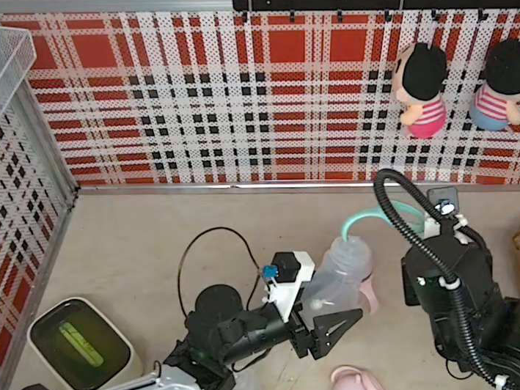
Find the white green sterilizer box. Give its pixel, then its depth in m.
(84, 351), 0.918 m
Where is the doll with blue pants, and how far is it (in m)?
(513, 67), 0.939 m
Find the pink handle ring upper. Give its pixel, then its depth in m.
(377, 387), 0.920 m
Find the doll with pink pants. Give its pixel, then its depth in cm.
(422, 69), 95.2 cm
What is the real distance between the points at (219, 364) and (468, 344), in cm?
31.9
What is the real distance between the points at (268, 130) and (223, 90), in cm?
14.2
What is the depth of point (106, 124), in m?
1.152
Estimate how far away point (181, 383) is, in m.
0.624
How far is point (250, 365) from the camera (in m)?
0.755
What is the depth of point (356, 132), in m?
1.192
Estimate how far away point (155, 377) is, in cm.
61.5
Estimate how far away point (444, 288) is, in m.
0.480
